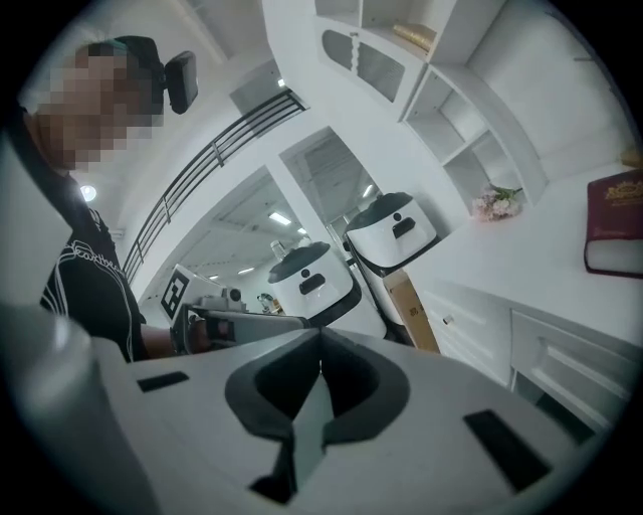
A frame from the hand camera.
Which has the lower depth value, point (264,215) or point (247,142)? Tell me briefly. Answer: It looks like point (247,142) is nearer.
Estimate how far from the lens point (364,304) is. Tell me briefly. Answer: Maybe 0.95 metres.
Let me know the depth of point (198,328). Tell me briefly. Answer: Depth: 0.13 metres.
Give me the range from the camera to point (241,198). Tell me briefly. Answer: Roughly 2.37 metres from the viewpoint.
Relative to point (364,263), how far back does point (282,182) sit? Tell me briefly. Answer: Approximately 0.61 metres.
How far is point (198,328) located from point (364,304)? Tell me briefly. Answer: Best guess: 0.95 metres.
Quick check: how far is point (247,142) from point (282,182)? Tell me briefly. Answer: Roughly 1.16 metres.
